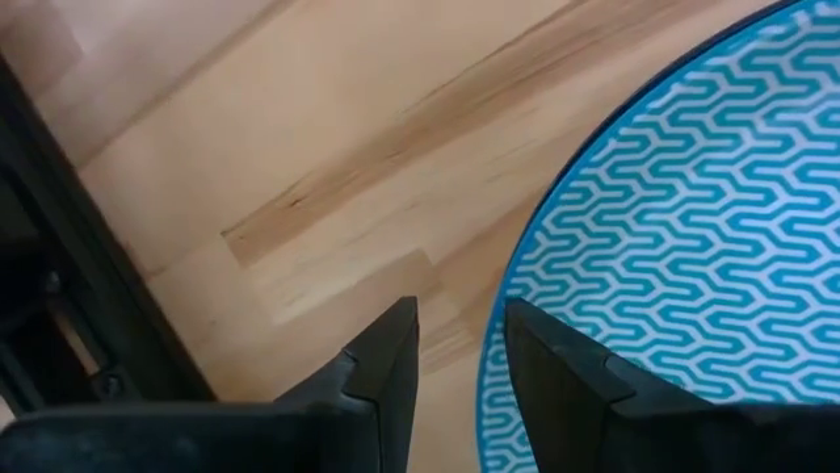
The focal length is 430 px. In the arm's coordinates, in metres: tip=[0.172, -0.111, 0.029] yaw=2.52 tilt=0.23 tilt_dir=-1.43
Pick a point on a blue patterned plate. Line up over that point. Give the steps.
Blue patterned plate: at (677, 254)
Spot straight below the gripper: (472, 272)
Gap right in the picture ≈ 0.063 m
Gap up in the picture ≈ 0.010 m
Picture right, in the arm's axes = (cos(yaw), sin(yaw)) = (cos(2.52), sin(2.52)) = (-0.813, 0.582)
Picture up, in the arm's axes = (-sin(yaw), cos(yaw)) = (-0.582, -0.813)
Move = gap right · picture right + gap up · picture up = 0.063 · (-0.813, 0.582) + 0.010 · (-0.582, -0.813) = (-0.057, 0.029) m
Goal = tip + move = (0.172, -0.111) + (-0.057, 0.029) = (0.115, -0.082) m
Distance to move = √((-0.057)² + 0.029²) = 0.064 m
Lined up already (within 0.02 m)? 0.064 ≥ 0.02, so no
